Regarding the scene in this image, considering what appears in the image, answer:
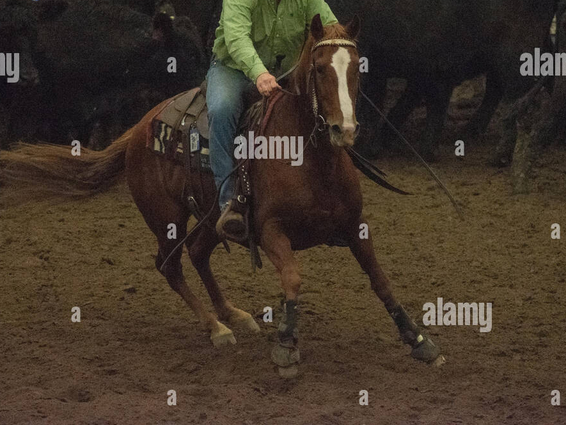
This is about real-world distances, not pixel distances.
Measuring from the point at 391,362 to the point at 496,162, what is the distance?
7713mm

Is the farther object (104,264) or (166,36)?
(166,36)

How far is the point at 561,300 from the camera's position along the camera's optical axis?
1192cm

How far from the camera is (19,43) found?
15.9 meters

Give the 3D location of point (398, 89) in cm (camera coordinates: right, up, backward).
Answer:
(116, 123, -2268)

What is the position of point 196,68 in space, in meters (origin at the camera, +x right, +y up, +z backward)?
(-0.68, 1.13, -17.68)

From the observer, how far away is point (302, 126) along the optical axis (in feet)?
31.5

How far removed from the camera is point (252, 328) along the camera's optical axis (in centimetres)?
1110

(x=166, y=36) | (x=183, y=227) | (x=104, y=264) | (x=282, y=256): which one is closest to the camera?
(x=282, y=256)

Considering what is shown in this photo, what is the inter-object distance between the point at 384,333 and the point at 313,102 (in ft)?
6.83

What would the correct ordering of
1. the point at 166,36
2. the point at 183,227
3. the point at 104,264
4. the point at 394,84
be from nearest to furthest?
1. the point at 183,227
2. the point at 104,264
3. the point at 166,36
4. the point at 394,84

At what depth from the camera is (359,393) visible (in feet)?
30.8

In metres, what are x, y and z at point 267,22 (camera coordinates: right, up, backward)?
(-0.07, 0.85, -10.19)

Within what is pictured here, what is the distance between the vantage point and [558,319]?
11.3 m

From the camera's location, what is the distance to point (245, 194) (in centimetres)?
986

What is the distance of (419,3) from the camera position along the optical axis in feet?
60.2

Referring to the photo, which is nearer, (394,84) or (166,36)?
(166,36)

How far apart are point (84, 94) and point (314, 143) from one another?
26.6 feet

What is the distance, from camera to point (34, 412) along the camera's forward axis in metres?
8.93

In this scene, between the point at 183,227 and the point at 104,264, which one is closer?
the point at 183,227

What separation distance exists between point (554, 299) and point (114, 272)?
2.63 meters

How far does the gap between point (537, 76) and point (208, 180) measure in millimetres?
7673

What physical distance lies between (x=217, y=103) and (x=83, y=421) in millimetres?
1860
